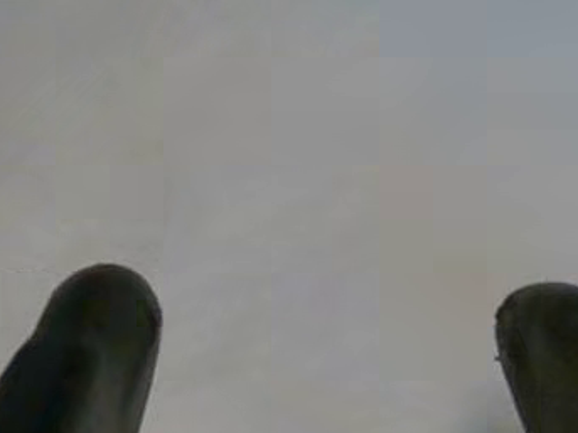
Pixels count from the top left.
distance from camera to point <299, 341> (inches)? Answer: 7.5
Tell me how far into the scene point <37, 184> sits, measured from the camera. [inches] Answer: 14.6
which is deeper point <359, 427> or point <59, 410> Answer: point <359, 427>
What is the depth value of point <351, 164> (inches)? Answer: 8.4
Give me the range from the camera to point <176, 96>. [inches] Answer: 12.3
Please estimate how far point <299, 341> lies from point <59, 410>. [inches] Answer: 5.0
